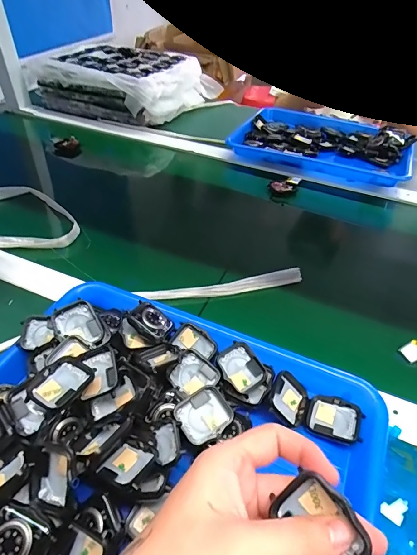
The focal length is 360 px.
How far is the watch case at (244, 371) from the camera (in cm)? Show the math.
Edge pixels: (225, 349), (255, 388)
Actual span ≈ 4.5 cm
Span in pixels = √((255 - 225)² + (388 - 349)²) = 49 px
Distance from the camera = focal length · actual span / span in pixels = 360 · 4.5 / 49 = 33.1 cm
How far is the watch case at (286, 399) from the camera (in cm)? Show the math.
Edge pixels: (288, 372), (288, 426)
Actual span ≈ 4.8 cm
Span in pixels = 426 - 372 = 54 px
Distance from the camera = focal length · actual span / span in pixels = 360 · 4.8 / 54 = 32.0 cm
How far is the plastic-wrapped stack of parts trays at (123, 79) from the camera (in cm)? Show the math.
Edge pixels: (24, 72), (218, 96)
Actual span ≈ 46.5 cm
Span in pixels = √((218 - 24)² + (96 - 72)²) = 195 px
Distance from the camera = focal length · actual span / span in pixels = 360 · 46.5 / 195 = 85.8 cm
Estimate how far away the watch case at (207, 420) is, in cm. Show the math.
Edge pixels: (182, 432), (227, 402)
Actual span ≈ 4.5 cm
Span in pixels = √((227 - 182)² + (432 - 402)²) = 54 px
Distance from the camera = focal length · actual span / span in pixels = 360 · 4.5 / 54 = 30.0 cm
